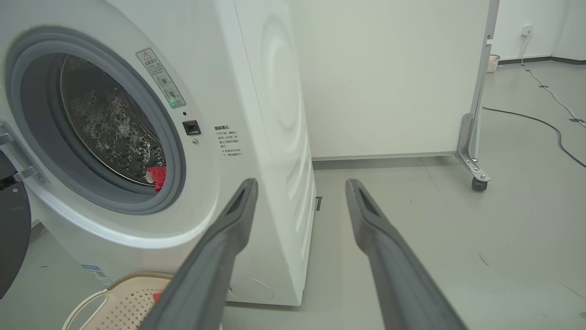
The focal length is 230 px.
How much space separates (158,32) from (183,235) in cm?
33.1

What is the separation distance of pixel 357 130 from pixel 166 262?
2.305 ft

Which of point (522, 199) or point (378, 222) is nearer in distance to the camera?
point (378, 222)

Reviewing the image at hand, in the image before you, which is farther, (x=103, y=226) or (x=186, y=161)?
(x=103, y=226)

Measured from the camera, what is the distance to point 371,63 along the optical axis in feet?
2.289

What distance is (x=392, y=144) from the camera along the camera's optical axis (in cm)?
83.9

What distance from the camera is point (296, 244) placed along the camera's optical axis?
464 millimetres

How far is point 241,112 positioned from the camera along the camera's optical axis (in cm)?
26.1

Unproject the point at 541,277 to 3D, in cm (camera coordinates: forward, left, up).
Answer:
(45.1, -53.6, -24.7)

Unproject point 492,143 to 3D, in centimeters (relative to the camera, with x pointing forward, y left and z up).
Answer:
(93.7, -85.3, 8.5)

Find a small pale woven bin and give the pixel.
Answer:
[492,63]

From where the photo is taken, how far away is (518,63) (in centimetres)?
191.8

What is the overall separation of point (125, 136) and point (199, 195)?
231 millimetres

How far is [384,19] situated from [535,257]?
0.713m

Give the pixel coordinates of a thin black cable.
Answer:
(560, 137)

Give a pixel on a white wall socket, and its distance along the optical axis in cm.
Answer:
[528,30], 189.6 cm

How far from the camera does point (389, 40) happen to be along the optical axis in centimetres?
65.5

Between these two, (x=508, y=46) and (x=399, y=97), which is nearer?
(x=399, y=97)

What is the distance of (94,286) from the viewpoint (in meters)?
0.600

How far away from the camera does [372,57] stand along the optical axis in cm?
68.7
